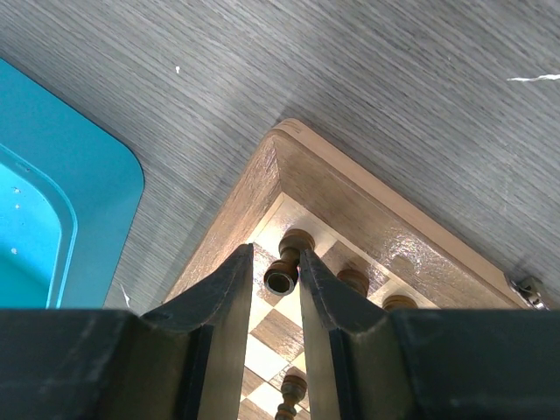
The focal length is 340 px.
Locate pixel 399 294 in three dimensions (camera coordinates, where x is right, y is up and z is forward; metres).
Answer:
(0.055, -0.040, 0.160)

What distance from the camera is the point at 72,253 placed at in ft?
0.599

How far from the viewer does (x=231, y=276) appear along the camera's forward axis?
10.1 centimetres

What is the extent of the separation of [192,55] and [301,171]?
3.16 inches

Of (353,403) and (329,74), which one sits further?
(329,74)

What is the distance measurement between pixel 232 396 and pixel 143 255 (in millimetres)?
177

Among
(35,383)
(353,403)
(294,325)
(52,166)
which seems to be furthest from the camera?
(294,325)

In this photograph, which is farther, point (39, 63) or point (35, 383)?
point (39, 63)

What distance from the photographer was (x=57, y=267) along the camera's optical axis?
0.183 metres

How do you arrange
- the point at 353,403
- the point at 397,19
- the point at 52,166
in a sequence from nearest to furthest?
the point at 353,403, the point at 397,19, the point at 52,166

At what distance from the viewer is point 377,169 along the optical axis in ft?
0.532

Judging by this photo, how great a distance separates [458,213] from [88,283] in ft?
0.759

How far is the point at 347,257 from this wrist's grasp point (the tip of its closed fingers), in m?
0.036

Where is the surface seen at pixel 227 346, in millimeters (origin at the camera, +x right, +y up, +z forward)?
(-12, -31, 76)

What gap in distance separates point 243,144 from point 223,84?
0.031 m

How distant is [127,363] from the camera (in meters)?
0.034

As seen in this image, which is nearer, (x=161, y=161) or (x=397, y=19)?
(x=397, y=19)

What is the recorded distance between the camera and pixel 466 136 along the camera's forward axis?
143mm

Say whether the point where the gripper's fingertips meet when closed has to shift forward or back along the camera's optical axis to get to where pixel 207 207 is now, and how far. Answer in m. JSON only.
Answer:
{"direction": "forward", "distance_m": 0.056}

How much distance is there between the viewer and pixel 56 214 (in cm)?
15.9

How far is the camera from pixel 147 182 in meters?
0.211

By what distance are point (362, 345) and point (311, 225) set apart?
0.113 m

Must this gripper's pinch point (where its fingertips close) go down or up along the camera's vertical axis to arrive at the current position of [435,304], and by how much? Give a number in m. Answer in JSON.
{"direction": "down", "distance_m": 0.025}

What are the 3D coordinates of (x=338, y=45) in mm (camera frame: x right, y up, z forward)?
(24, 69, 143)

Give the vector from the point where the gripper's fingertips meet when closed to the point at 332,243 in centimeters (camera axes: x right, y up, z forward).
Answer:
(2.7, 0.2, 1.0)

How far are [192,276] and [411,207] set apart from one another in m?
0.125

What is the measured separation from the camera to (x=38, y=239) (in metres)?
0.273
